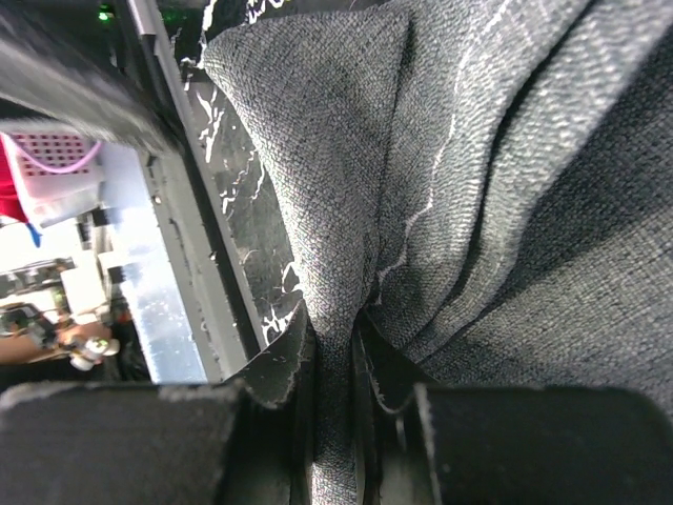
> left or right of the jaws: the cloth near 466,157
Right.
